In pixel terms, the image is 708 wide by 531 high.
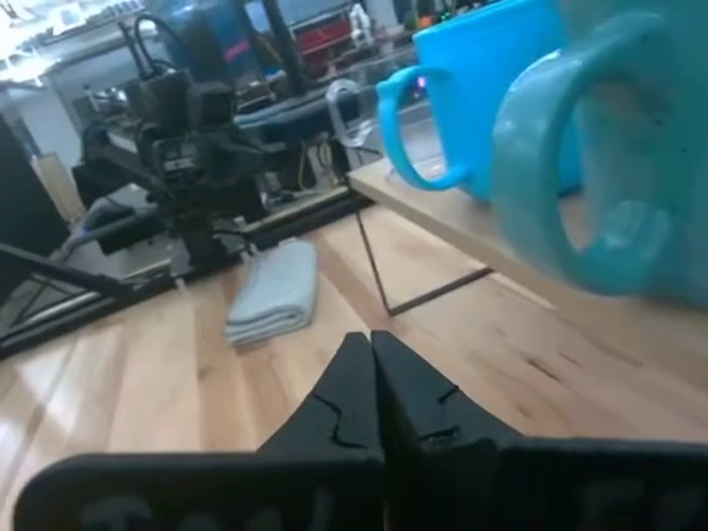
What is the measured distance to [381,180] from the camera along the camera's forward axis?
368mm

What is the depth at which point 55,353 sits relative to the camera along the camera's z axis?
25.52 inches

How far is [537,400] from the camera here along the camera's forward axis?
1.075 ft

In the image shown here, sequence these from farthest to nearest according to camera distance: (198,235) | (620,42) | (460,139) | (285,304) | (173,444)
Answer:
(198,235) → (285,304) → (173,444) → (460,139) → (620,42)

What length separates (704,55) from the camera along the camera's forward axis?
10.7cm

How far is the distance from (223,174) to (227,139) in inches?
1.78

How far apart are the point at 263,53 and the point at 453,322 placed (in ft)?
2.575

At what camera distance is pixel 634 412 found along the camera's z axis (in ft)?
0.980

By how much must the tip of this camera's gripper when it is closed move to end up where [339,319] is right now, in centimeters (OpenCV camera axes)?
(-1.7, 3.7, 39.0)

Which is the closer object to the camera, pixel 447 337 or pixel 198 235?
pixel 447 337

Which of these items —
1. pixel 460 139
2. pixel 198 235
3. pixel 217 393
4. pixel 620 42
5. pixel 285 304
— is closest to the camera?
pixel 620 42

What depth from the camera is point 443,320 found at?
44.3cm

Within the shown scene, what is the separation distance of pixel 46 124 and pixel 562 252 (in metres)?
4.272

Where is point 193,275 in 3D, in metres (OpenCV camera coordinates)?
(-0.250, 0.015, 0.731)

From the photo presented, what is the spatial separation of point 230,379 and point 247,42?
0.761 meters

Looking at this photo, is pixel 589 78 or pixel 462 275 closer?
pixel 589 78

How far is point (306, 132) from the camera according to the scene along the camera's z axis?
44.57 inches

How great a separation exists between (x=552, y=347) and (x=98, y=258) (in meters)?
0.976

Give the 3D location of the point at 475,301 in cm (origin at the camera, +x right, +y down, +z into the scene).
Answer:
(11.2, 3.4, 45.6)

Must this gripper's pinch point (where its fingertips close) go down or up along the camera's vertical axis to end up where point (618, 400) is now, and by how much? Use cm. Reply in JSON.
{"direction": "down", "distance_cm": 6.5}

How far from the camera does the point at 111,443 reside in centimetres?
41.7

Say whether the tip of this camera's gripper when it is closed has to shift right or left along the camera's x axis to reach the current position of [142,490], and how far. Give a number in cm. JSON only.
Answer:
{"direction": "left", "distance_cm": 1.7}

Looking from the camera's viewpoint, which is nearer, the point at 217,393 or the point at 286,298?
the point at 217,393

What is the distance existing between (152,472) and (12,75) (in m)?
4.485

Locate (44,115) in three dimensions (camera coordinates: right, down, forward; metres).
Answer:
(-2.357, -1.143, 3.460)

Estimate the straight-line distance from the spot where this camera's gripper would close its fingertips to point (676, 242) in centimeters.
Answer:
8.8

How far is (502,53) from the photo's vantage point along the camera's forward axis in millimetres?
203
